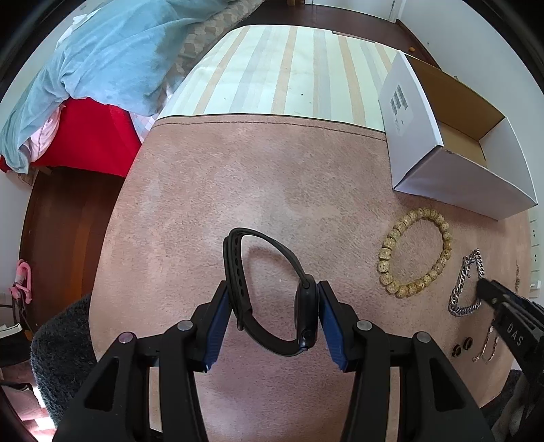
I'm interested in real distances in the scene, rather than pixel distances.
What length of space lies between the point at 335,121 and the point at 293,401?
241mm

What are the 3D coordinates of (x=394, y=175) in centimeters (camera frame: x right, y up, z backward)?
(10.0, 4.6, -14.7)

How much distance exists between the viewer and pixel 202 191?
0.159 m

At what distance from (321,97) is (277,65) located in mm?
80

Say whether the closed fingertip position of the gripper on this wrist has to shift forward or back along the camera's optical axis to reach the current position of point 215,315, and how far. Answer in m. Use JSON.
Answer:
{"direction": "back", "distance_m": 0.045}

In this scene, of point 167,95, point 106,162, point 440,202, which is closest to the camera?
point 440,202

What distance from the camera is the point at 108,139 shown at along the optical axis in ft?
0.981

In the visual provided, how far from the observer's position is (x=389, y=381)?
45 millimetres

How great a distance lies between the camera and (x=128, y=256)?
5.90 inches

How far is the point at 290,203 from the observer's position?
0.502 ft

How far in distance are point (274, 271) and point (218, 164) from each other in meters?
0.098

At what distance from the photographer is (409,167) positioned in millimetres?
119

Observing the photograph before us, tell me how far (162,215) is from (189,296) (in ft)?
0.231

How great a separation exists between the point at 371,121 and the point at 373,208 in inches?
3.67

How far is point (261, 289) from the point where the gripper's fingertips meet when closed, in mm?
14

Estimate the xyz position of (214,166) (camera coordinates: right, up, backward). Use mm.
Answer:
(-49, 53, -163)

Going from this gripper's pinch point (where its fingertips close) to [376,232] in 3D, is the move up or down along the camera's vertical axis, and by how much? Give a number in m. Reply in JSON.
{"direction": "up", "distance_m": 0.033}

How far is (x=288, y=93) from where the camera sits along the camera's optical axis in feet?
0.588

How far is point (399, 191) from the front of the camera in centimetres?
15.1

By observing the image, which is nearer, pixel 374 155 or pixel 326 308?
pixel 326 308

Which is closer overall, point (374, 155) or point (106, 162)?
point (374, 155)

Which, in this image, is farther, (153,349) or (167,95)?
(167,95)

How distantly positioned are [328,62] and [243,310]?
0.926ft

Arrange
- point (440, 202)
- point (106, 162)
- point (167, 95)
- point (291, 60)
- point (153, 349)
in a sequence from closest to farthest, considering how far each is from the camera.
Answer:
point (153, 349), point (440, 202), point (291, 60), point (167, 95), point (106, 162)

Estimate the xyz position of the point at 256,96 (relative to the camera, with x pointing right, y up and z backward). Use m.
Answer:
(-0.017, 0.136, -0.180)

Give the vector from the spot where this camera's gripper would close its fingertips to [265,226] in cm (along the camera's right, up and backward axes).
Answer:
(-0.5, 3.7, -2.0)

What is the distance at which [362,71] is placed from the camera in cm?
18.7
